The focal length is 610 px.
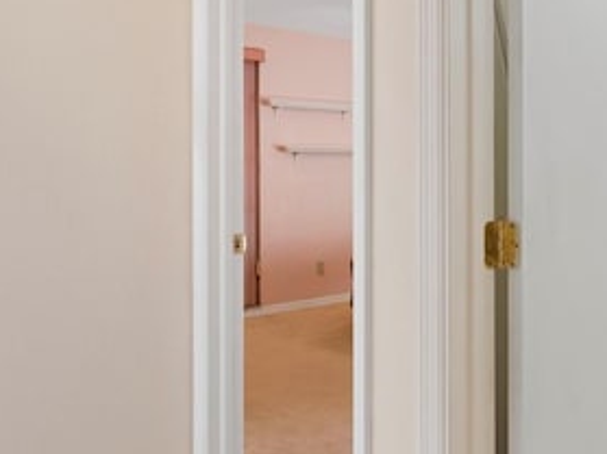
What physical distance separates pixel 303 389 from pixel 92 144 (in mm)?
2066

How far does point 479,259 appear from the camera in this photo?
1071 millimetres

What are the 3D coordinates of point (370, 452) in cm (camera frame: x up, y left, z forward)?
(-45, -15, 125)

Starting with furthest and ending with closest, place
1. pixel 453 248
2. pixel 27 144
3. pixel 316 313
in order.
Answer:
pixel 316 313, pixel 27 144, pixel 453 248

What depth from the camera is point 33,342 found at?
6.28ft

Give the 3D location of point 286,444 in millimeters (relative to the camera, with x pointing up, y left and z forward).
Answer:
(-950, 49, 2841)

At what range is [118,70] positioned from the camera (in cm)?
194

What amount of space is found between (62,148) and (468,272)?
1331mm

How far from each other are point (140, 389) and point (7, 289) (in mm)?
507

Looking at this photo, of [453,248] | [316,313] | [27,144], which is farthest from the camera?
[316,313]

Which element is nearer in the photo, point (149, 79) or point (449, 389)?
point (449, 389)

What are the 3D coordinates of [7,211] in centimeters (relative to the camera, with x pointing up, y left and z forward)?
(5, 80, 184)

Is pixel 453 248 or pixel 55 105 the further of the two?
pixel 55 105

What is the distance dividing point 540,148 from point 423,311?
0.37 m

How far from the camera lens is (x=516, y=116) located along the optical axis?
3.42 ft

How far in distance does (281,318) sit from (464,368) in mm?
4190

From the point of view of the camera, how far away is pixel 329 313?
17.4 ft

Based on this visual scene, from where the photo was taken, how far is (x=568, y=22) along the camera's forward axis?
3.57 ft

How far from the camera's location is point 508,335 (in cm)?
115

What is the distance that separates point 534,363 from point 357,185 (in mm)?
481

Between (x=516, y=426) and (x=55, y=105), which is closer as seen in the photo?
(x=516, y=426)

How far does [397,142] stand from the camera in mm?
1120

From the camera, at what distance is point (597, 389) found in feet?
3.99
